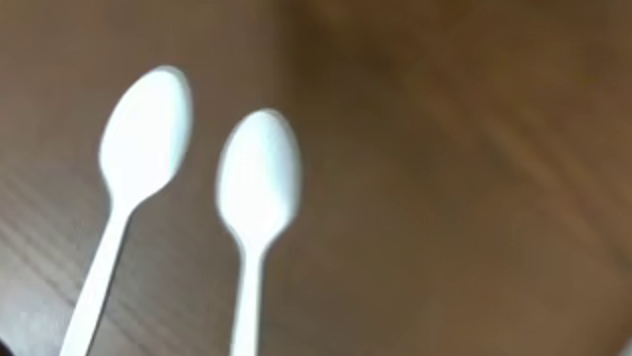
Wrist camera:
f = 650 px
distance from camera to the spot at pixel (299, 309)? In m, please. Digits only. 0.316
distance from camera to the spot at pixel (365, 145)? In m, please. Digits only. 0.317
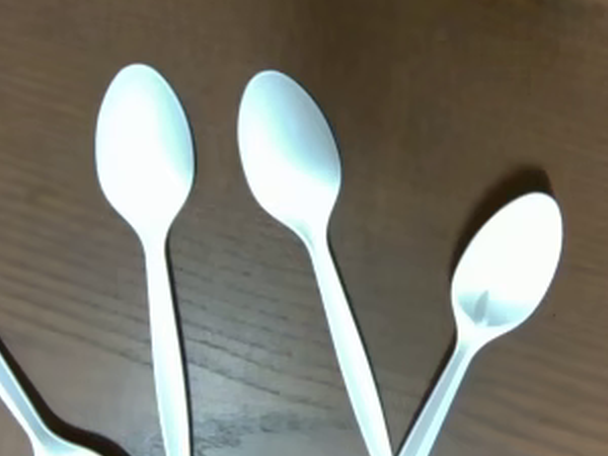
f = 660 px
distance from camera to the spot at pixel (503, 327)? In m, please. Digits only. 0.262
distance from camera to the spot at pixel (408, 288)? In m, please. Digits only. 0.269
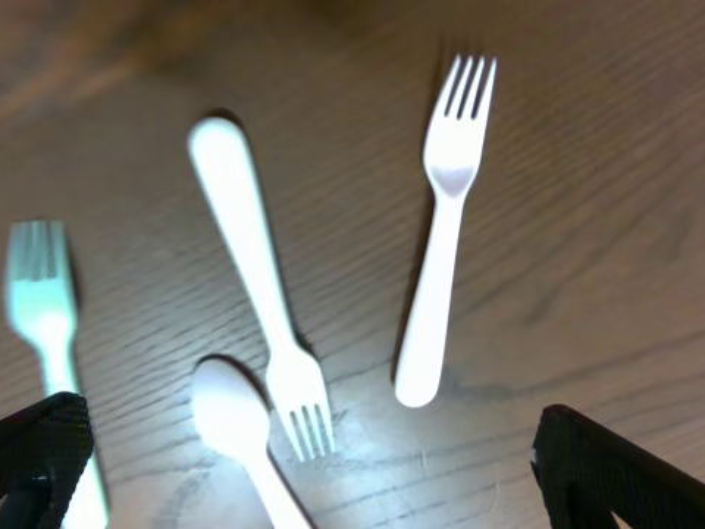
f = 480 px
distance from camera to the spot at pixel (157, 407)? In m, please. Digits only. 0.221
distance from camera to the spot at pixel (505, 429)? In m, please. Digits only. 0.260
